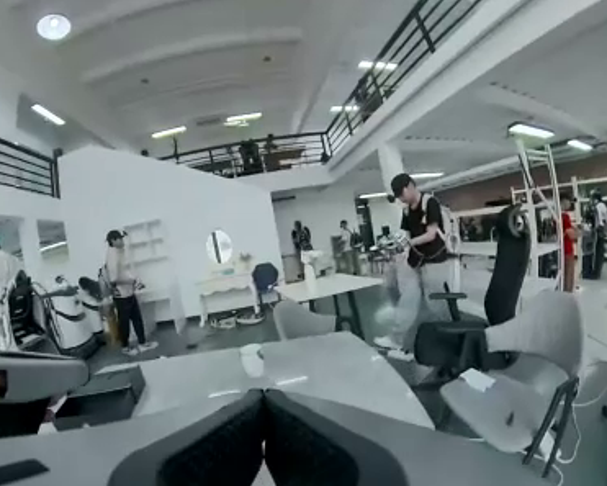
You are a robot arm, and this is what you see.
the spot at (141, 180) camera range ... 362 centimetres
the spot at (164, 405) depth ... 57 centimetres
the spot at (254, 154) camera depth ... 583 centimetres
distance between the spot at (396, 130) and the spot at (164, 405) ... 383 centimetres
viewer distance to the spot at (396, 130) ... 331 centimetres
the spot at (85, 357) depth (from camera) ... 248 centimetres
distance from camera to the spot at (179, 293) ... 372 centimetres
depth at the spot at (403, 131) ... 330 centimetres
